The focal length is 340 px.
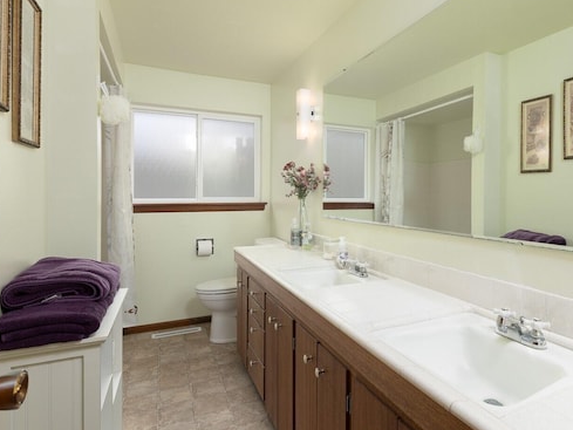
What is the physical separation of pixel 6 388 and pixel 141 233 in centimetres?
289

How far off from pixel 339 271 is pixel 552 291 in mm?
1093

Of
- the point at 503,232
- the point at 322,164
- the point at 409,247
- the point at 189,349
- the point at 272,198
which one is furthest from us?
the point at 272,198

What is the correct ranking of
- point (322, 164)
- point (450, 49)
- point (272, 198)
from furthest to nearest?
point (272, 198)
point (322, 164)
point (450, 49)

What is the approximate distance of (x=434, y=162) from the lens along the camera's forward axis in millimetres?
1516

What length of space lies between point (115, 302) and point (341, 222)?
1390 millimetres

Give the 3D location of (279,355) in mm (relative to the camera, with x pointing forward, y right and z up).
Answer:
(1751, -26, -704)

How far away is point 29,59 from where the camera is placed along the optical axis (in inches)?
56.5

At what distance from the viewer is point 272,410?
188 cm

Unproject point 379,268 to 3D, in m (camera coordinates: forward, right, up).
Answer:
(1.84, 0.52, -0.29)

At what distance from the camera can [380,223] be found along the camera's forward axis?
6.19 feet

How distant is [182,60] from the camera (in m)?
3.11

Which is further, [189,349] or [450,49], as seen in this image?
[189,349]

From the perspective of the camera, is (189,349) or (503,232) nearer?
(503,232)

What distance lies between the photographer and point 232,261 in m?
3.67

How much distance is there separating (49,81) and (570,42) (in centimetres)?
209

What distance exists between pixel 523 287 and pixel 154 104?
333 centimetres

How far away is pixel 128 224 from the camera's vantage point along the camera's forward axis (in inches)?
112

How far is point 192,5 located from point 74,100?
3.40 feet

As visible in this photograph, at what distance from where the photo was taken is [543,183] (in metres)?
1.03

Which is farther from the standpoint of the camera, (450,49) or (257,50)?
(257,50)

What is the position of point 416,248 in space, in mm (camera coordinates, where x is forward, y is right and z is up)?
(1599, 634, -163)

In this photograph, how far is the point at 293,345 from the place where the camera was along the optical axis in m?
1.56
